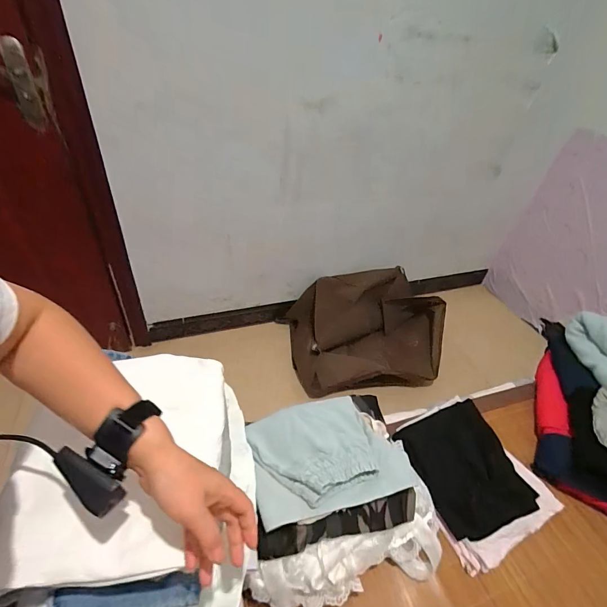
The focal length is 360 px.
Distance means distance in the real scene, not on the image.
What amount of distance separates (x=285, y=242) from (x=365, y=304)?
0.459m

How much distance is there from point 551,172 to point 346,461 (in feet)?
5.401

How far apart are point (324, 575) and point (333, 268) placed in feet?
4.385

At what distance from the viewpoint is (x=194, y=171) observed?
1157 mm

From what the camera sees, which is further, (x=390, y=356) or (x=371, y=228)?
(x=371, y=228)

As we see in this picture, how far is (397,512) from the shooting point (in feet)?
2.243

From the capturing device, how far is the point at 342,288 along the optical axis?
1.594m

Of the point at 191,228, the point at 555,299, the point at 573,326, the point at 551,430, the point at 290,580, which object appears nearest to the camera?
the point at 290,580

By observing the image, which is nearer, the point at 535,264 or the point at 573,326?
the point at 573,326

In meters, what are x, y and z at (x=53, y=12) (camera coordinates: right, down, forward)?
(-0.578, -0.671, 0.823)

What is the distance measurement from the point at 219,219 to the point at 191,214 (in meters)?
0.104

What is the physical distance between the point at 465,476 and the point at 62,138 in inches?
52.73

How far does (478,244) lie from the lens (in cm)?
189.4

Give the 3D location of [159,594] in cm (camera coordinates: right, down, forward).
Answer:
(-16.2, 32.5, 39.9)

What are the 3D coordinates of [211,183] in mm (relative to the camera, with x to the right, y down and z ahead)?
(-310, -402, 1199)

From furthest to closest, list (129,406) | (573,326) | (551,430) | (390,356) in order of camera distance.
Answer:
1. (390,356)
2. (573,326)
3. (551,430)
4. (129,406)

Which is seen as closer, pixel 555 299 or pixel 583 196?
pixel 583 196

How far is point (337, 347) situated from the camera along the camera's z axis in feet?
5.152

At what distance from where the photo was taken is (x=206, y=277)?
4.860 ft

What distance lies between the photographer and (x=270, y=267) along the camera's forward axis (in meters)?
1.499

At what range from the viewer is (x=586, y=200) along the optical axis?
154.5 centimetres

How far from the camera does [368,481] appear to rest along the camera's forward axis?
24.53 inches

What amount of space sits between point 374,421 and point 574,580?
0.470 metres
